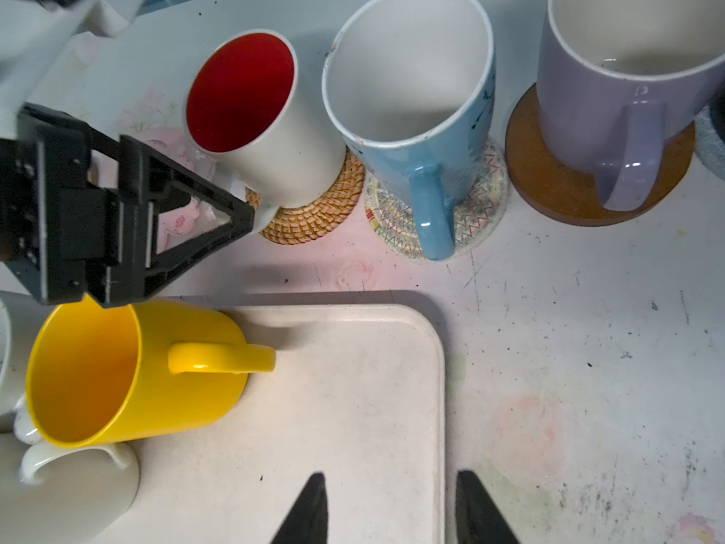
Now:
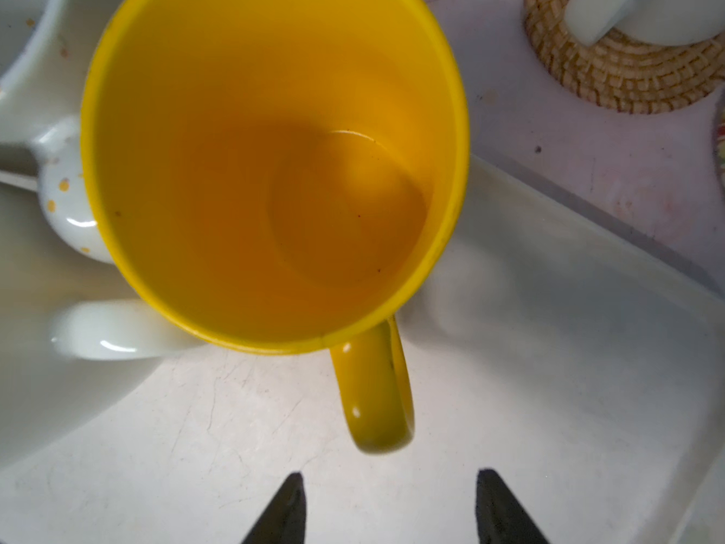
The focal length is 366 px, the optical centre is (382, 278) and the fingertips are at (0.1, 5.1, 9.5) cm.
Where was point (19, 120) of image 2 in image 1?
[5, 402]
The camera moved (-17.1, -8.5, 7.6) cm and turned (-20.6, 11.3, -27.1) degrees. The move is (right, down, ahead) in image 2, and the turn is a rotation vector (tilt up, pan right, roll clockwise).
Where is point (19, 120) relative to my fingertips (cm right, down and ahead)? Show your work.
In image 1: (5, 402)
Lens distortion: small
Corrected for the turn = (5, 402) rotated by (20.6, -11.3, 27.1) degrees = (-191, 21)
Parallax in x = -191 - 19 = -210 px
Pixels from centre = -191 - 382 = -573 px
Depth = (focal length * move right - pixels from centre * move ahead) / parallax = (366 * (-17.1) - (-573) * 7.6) / (-210) = (-6258.6 - (-4354.8)) / (-210) = -1903.8 / (-210) = 9.1 cm
Right of the camera ~ -9.1 cm
Down from the camera ~ -3.7 cm
Offset = (right, down, depth) - fingertips = (-9.1, -3.7, 9.1) - (0.1, 5.1, 9.5) = (-9.2, -8.8, -0.4) cm
Between the fingers? no
